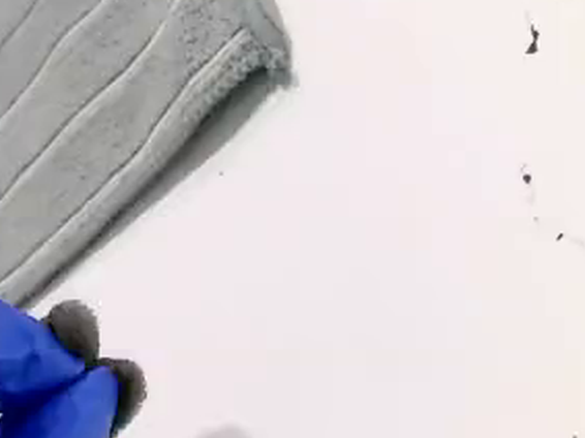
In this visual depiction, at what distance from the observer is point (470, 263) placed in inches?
5.11

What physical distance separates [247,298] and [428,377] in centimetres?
3.8

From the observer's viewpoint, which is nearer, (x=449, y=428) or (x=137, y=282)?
(x=449, y=428)

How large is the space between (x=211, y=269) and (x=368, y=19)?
0.049 meters

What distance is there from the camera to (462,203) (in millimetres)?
134

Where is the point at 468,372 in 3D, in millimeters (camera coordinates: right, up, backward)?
(23, -20, -125)

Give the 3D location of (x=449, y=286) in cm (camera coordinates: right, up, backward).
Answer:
(2.1, -0.9, -13.1)

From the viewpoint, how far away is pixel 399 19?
153 mm

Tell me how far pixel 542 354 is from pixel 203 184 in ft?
0.241

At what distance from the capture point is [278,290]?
15.1 centimetres

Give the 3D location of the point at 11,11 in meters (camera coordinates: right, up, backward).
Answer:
(-0.073, 0.054, -0.241)

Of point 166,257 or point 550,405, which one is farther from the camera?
point 166,257

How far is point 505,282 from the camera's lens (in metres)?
0.125

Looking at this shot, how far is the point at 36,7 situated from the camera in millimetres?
233

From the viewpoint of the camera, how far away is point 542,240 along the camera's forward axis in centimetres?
12.4

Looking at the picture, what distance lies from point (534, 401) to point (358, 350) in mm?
28

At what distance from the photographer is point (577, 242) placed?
0.397 feet

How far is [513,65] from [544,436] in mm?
52

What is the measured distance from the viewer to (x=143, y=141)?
186 millimetres
